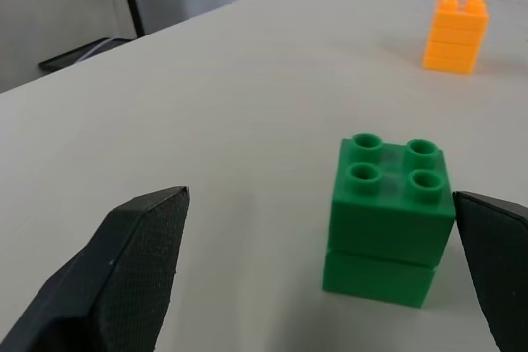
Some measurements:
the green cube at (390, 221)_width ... 30 millimetres
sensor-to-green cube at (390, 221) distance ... 97 millimetres
